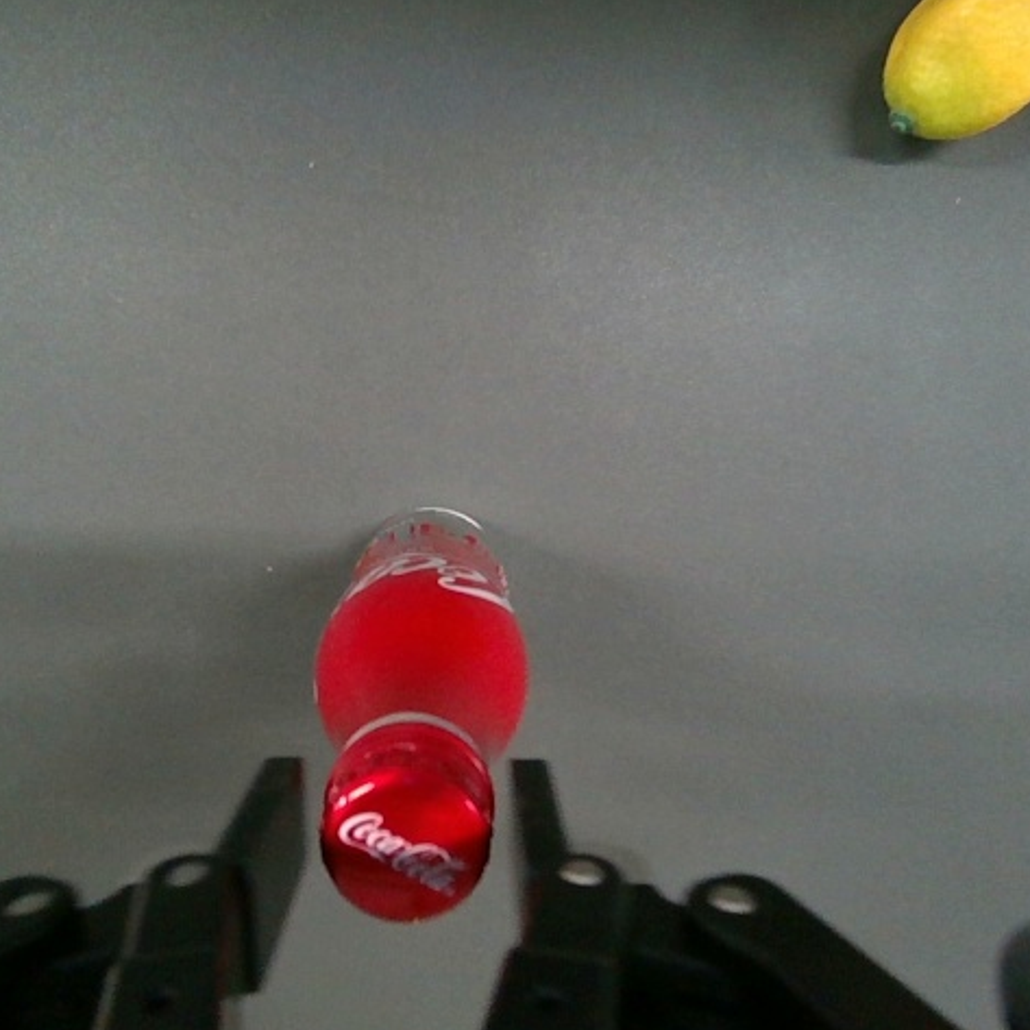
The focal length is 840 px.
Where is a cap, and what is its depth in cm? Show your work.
Pixel: (410, 798)
Edges: (407, 721), (407, 920)
Size in pixels = 920 - 721 = 199 px
Actual size ≈ 3.0 cm
Distance = focal length · actual size / size in pixels = 840 · 3.0 / 199 = 12.7 cm
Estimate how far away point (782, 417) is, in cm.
30.7
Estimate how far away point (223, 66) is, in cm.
28.3
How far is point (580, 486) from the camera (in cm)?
30.8
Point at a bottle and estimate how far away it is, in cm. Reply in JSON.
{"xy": [421, 654], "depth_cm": 17.6}
